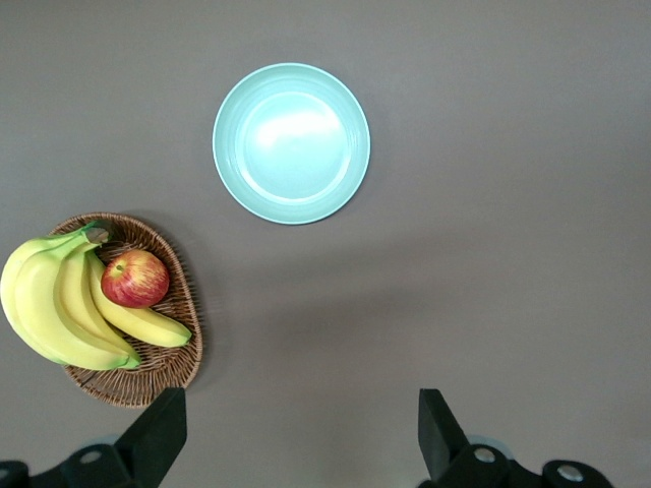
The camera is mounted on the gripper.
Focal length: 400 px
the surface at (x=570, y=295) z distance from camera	55.6 cm
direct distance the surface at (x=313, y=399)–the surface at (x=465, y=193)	36.6 cm
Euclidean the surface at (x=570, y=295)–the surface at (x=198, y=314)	52.9 cm
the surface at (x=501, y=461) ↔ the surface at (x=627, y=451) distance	69.8 cm
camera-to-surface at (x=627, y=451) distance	60.2 cm
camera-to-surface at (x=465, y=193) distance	53.0 cm
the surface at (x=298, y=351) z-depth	57.0 cm
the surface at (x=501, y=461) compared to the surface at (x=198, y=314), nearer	The surface at (x=501, y=461)
